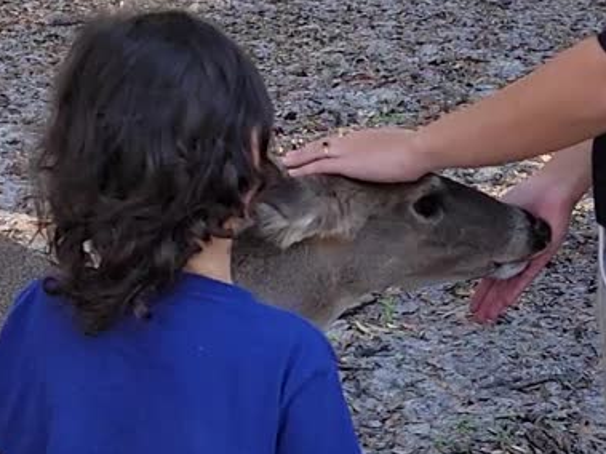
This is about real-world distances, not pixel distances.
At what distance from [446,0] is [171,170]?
24.3ft

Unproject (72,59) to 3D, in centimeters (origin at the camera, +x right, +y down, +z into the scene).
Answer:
(-30, -22, 186)

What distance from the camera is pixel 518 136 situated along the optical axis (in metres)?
2.20

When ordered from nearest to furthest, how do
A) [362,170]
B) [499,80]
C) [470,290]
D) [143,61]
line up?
[143,61] → [362,170] → [470,290] → [499,80]

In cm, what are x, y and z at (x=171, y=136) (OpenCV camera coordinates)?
(-16, -11, 178)

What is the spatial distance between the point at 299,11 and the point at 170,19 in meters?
7.03

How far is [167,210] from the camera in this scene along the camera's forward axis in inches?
70.7

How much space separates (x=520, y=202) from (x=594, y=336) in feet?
6.08

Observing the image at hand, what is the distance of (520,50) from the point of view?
803 centimetres

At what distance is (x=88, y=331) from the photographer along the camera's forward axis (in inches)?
72.1

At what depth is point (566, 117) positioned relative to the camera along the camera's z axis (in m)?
2.09

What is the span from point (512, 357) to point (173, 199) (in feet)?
10.6

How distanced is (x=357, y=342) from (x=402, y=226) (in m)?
1.59

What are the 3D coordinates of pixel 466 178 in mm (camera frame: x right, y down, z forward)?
(689, -206, 6114)

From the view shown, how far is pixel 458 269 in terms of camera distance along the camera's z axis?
11.5 ft

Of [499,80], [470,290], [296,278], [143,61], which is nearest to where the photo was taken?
[143,61]

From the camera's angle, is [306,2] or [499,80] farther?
[306,2]

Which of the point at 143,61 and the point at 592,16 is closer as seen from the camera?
the point at 143,61

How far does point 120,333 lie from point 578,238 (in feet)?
13.5

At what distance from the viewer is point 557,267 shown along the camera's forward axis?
18.1ft

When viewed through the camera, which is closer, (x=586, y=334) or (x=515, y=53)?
(x=586, y=334)

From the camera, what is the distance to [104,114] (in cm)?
178

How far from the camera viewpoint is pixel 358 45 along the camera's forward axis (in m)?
8.07
